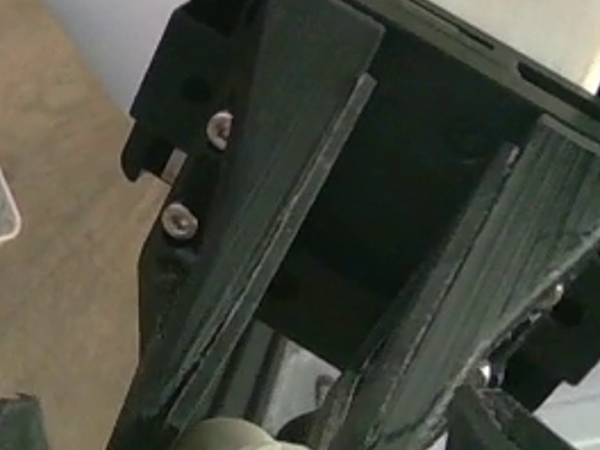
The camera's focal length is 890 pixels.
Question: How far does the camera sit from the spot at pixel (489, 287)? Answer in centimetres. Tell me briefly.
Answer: Its depth is about 12.4 cm.

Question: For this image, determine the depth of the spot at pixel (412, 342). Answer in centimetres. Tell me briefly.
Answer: It's roughly 11.7 cm from the lens.

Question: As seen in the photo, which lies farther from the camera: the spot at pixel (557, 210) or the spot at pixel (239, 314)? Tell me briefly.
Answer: The spot at pixel (557, 210), by depth.

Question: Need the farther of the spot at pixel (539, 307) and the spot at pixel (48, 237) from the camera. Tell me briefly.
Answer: It's the spot at pixel (48, 237).

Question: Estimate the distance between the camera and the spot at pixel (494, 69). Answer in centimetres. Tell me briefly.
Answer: It's roughly 15.0 cm from the lens.

